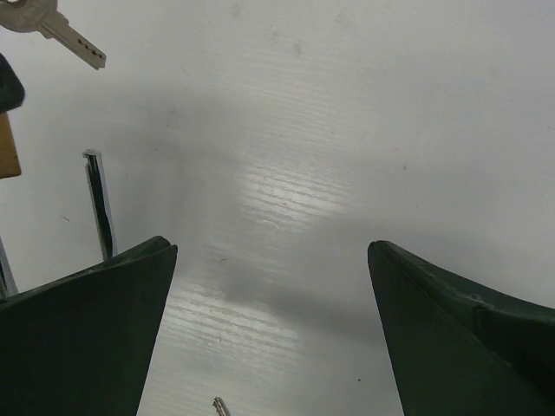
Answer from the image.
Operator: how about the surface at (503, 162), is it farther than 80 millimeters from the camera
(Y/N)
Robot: Y
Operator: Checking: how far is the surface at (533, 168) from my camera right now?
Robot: 181 millimeters
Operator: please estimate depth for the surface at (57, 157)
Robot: 220 millimeters
